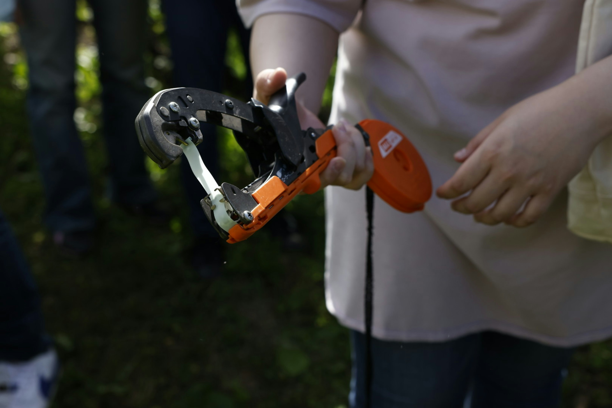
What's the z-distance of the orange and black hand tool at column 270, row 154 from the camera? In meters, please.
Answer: 0.763
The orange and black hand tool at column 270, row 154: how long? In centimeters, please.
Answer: 27.0
